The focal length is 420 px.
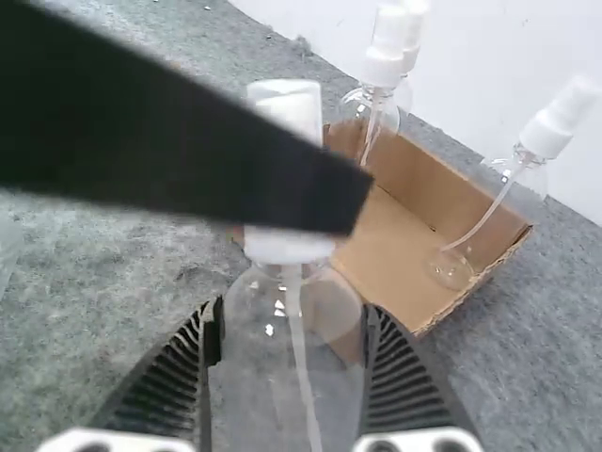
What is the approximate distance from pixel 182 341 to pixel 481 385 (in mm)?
250

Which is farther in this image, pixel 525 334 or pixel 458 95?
pixel 458 95

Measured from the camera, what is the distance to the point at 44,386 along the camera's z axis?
0.23m

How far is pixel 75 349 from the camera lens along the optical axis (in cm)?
24.5

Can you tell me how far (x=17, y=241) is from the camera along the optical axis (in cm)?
28.4

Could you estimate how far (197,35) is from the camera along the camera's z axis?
0.64 m

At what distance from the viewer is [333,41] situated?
66.0 cm

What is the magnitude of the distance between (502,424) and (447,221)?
16.8 cm

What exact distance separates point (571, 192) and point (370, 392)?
503 millimetres

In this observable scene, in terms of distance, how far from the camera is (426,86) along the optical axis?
57.5 centimetres

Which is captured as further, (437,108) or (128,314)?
(437,108)

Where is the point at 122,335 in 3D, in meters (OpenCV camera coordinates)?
(-0.113, 0.066, 0.259)

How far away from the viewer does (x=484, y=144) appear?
555 mm

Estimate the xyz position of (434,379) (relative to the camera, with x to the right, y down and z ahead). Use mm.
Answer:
(27, 33, 92)

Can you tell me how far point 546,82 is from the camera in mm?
472

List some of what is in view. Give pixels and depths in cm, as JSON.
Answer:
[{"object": "bottle", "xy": [282, 321], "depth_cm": 11.6}]

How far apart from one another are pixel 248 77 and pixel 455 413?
0.57 m

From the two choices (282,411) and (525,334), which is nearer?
(282,411)
